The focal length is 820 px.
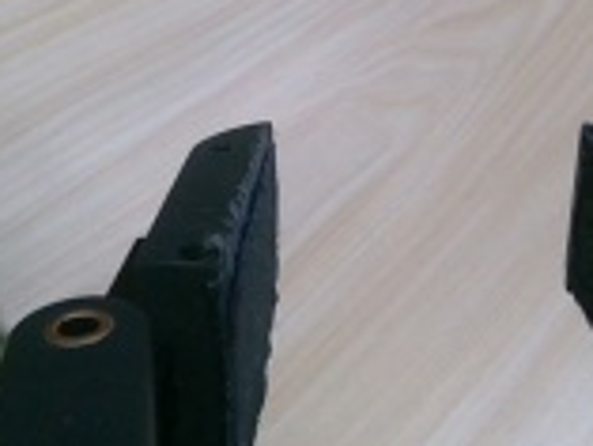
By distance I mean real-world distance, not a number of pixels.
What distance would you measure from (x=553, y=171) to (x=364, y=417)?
0.444ft

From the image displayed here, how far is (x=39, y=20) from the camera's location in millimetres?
306

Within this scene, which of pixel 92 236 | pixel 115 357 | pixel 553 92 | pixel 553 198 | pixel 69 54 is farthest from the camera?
pixel 553 92

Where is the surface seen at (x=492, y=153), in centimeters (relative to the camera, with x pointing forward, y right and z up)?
(33.3, 8.1, 2.9)

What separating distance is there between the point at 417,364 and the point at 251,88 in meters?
0.120

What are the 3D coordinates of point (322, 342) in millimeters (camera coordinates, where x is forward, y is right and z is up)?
(280, 9, -39)

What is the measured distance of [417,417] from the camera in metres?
0.277

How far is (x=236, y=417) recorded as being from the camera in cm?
8.2

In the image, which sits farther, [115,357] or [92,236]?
[92,236]

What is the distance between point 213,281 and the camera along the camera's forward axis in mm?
75

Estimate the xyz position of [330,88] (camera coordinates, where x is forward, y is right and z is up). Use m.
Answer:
(0.325, 0.014, 0.054)

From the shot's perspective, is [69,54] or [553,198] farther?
[553,198]

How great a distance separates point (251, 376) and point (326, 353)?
0.194 m

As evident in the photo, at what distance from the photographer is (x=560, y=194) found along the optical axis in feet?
1.091

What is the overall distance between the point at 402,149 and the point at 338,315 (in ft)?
0.249

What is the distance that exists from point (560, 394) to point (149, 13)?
0.691 ft

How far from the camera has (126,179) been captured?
0.288 meters

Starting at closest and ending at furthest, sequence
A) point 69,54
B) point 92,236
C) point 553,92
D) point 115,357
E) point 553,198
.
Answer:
point 115,357 → point 92,236 → point 69,54 → point 553,198 → point 553,92

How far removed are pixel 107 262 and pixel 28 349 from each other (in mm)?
208

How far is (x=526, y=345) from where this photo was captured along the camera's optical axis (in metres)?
0.298

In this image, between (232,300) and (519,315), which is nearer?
(232,300)

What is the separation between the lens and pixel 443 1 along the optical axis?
0.364m

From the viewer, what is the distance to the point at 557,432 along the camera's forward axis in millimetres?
287
